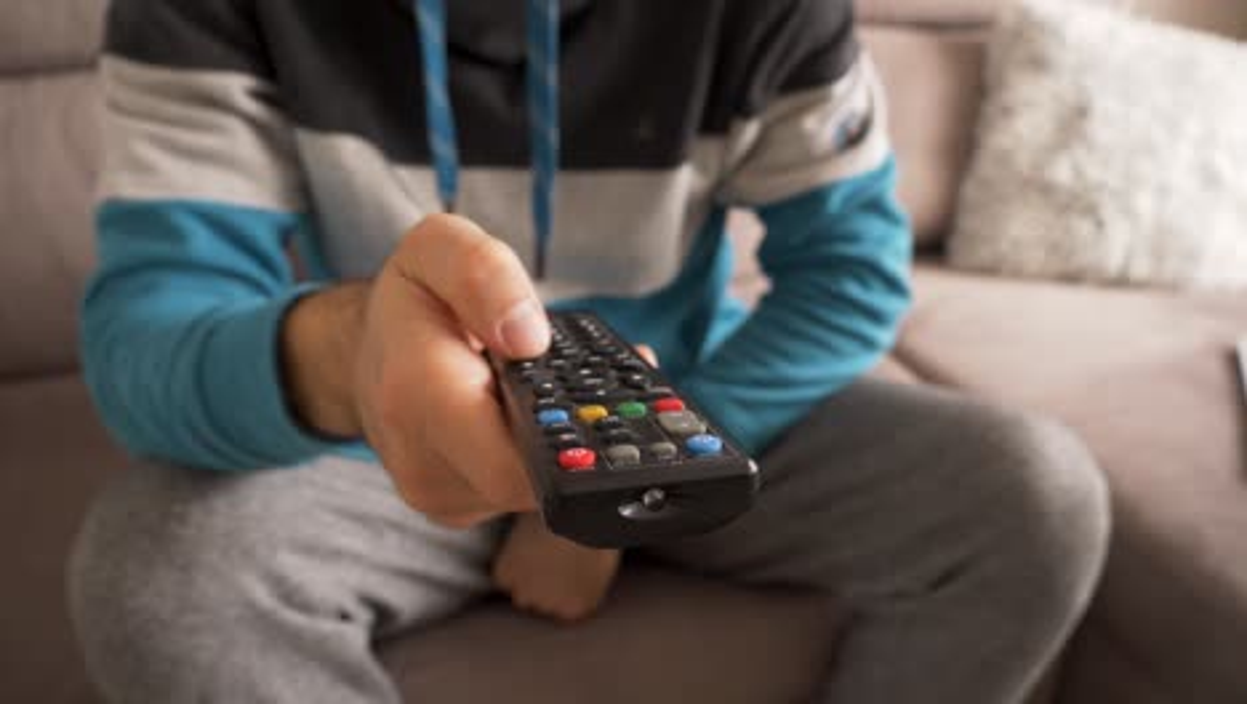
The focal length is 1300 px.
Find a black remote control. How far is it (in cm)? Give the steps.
Position in the image: (619, 444)
Edge pixels: (494, 358), (723, 524)
Span in the image = sqrt((723 - 494)^2 + (524 - 358)^2) = 283 px
Physical span: about 7.0 cm
Distance from the camera = focal length * physical span / span in the image = 1300 * 7.0 / 283 = 32.2 cm
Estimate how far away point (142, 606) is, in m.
0.427
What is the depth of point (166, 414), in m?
0.441
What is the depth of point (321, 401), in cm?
41.8
